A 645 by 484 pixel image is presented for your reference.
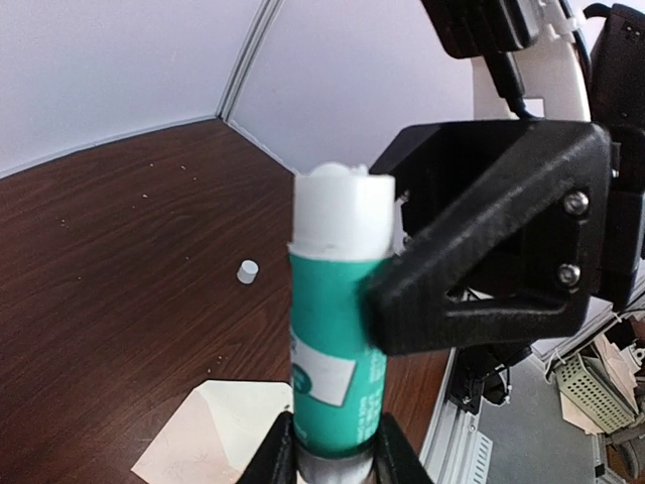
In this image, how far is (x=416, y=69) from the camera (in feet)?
1.870

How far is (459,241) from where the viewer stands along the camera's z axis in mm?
63

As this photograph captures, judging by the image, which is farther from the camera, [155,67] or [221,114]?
[221,114]

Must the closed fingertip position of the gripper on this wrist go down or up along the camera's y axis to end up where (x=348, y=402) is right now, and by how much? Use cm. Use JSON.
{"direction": "up", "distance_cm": 2.0}

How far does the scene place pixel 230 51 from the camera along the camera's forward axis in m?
0.651

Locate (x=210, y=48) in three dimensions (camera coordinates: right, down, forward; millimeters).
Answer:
(-255, -426, 596)

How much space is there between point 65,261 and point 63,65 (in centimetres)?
30.4

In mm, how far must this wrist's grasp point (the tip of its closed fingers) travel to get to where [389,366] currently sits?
402

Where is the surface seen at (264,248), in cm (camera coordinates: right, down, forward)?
(-10.3, -0.5, 51.6)

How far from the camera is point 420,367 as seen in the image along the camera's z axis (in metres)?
0.497

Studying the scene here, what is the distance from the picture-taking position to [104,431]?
23.8cm

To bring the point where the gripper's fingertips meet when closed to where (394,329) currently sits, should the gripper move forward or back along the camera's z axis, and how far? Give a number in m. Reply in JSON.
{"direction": "back", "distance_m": 0.032}

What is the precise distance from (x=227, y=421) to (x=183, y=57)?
0.640 m

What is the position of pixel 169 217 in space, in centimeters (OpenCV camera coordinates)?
(-23.9, -5.1, 46.3)

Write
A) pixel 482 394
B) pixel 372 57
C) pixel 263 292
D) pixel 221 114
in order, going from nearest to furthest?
pixel 263 292 → pixel 482 394 → pixel 372 57 → pixel 221 114

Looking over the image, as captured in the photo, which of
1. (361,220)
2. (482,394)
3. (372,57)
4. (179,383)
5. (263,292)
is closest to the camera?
(361,220)

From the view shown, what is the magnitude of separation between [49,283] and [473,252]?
0.423 m

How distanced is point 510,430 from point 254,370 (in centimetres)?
45.0

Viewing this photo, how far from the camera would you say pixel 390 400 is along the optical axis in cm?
42.6

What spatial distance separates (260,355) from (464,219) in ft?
1.194

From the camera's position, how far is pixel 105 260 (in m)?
0.359

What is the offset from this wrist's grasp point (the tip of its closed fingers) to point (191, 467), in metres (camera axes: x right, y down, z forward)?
(-0.133, 0.150, 0.165)

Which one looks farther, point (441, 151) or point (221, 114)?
point (221, 114)

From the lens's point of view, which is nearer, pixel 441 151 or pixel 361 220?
pixel 361 220

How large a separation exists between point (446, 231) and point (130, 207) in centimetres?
49.2

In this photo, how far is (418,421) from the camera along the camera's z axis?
420mm

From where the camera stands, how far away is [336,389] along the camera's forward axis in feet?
0.222
